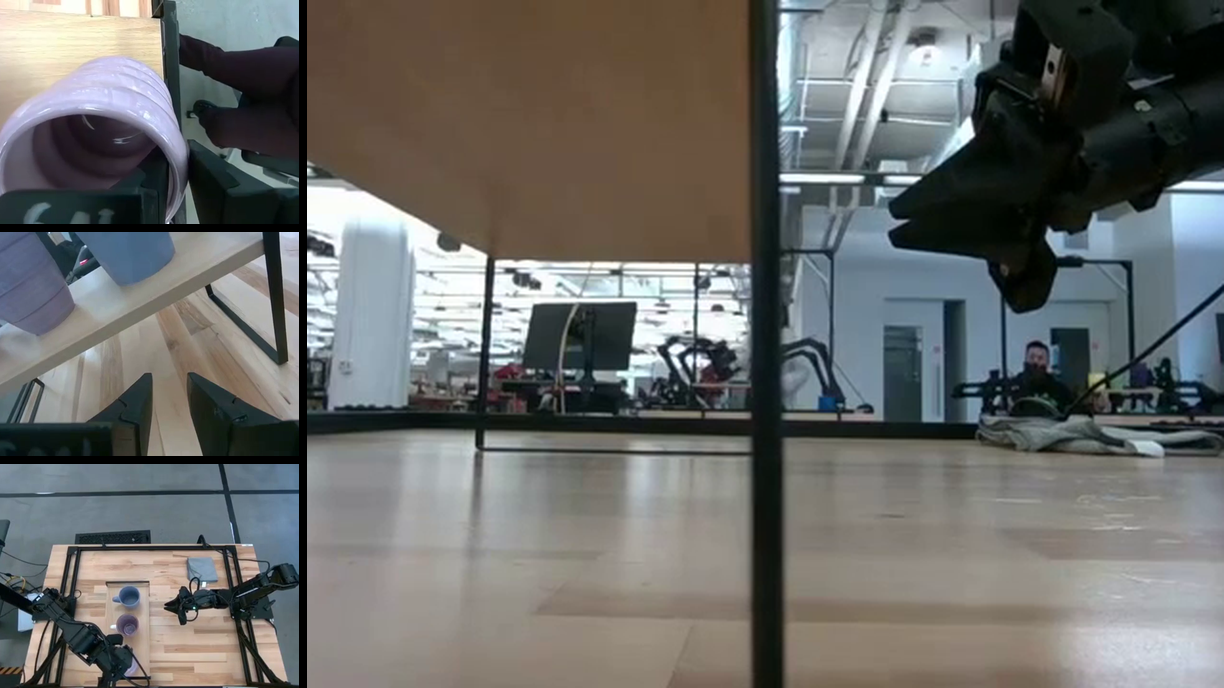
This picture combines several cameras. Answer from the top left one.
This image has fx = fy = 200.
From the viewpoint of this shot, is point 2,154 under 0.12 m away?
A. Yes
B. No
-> A
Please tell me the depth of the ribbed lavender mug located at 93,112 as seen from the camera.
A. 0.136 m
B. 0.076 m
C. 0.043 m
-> B
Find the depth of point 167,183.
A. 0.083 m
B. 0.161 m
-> A
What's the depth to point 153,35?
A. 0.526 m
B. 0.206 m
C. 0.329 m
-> B
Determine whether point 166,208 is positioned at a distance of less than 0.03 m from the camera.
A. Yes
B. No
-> B
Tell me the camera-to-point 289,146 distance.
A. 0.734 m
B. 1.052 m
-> A
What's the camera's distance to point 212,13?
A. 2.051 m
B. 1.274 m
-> B
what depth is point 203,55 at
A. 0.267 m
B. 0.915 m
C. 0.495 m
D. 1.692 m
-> B
